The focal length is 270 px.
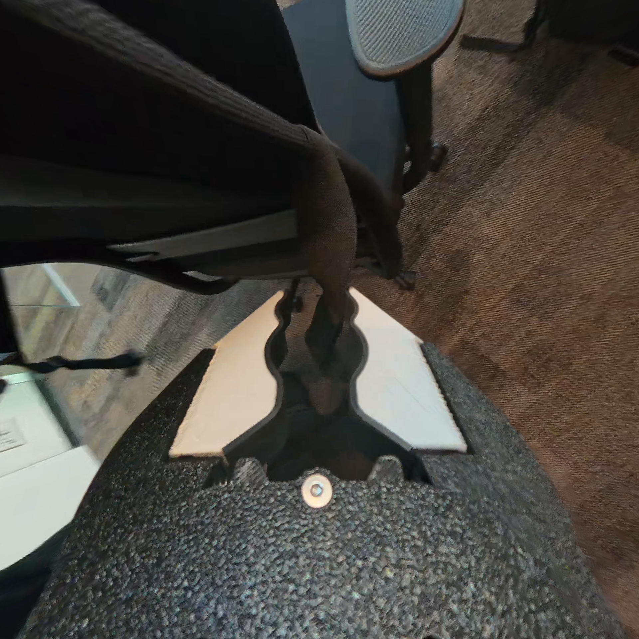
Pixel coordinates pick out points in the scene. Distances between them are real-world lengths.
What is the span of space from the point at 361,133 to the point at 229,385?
0.479 metres

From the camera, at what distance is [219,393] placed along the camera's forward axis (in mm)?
76

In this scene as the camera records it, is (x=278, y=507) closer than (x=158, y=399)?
Yes

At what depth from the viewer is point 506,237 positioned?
2.471 feet

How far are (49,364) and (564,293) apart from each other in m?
1.572

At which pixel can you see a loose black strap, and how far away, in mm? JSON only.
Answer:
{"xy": [86, 363], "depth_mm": 1070}

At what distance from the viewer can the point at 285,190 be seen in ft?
0.771

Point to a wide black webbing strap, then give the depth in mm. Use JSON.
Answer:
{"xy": [331, 235], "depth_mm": 150}

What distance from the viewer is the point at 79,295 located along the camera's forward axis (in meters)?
1.446

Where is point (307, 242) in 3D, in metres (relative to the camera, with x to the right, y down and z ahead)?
(-0.007, -0.045, 0.158)

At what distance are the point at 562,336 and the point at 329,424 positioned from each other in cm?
72.9

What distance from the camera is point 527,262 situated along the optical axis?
738mm

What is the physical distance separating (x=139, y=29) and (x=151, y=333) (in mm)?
1341

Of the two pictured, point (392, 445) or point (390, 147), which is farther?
point (390, 147)

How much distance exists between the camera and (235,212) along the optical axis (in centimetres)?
30.1

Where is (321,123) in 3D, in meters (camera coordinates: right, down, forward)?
(0.003, -0.330, 0.452)

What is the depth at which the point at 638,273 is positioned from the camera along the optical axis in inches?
25.87

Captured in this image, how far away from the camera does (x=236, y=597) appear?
39 millimetres

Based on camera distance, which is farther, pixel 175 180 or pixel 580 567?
pixel 175 180
